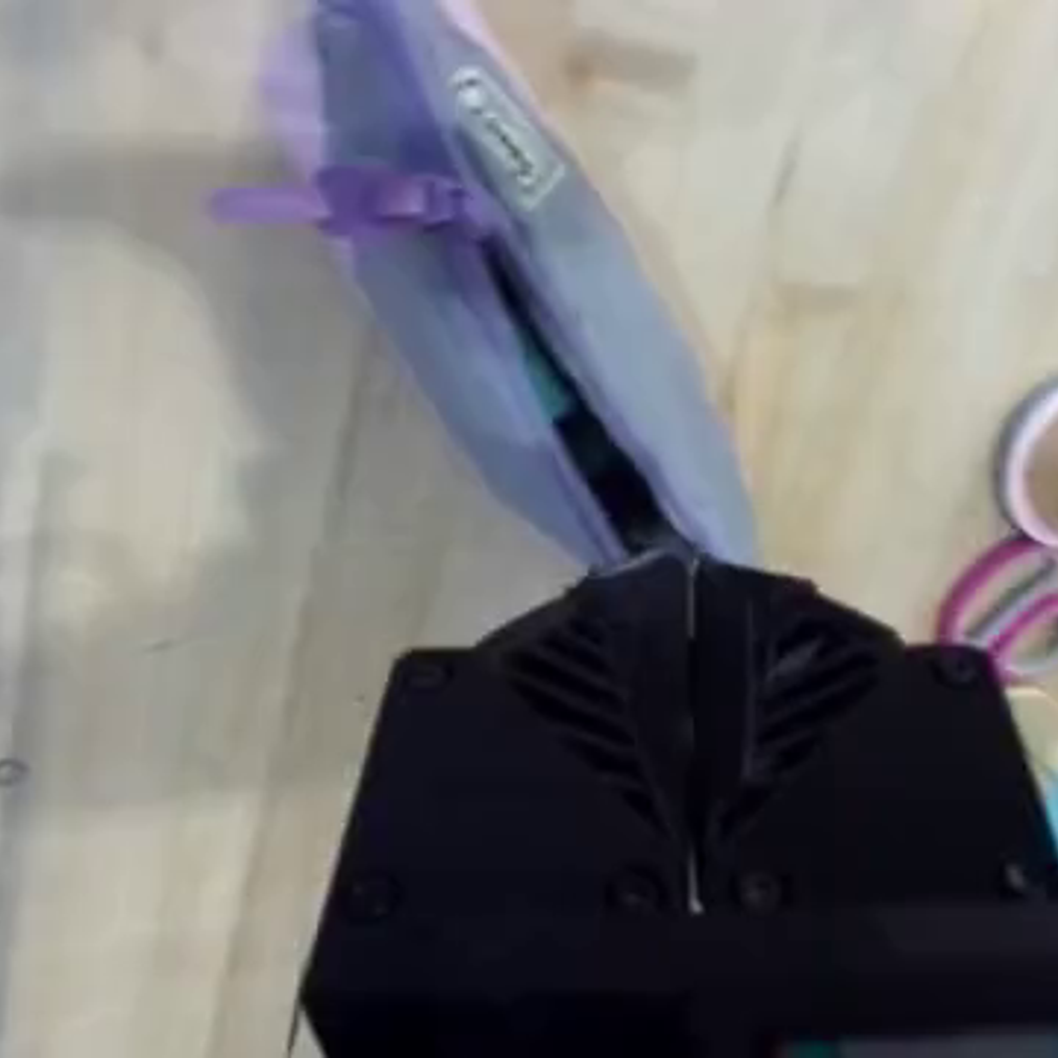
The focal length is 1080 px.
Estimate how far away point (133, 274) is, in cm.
34.3
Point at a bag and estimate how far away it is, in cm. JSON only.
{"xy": [501, 310], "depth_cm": 28.9}
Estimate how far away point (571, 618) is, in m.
0.16
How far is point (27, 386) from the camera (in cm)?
34.5
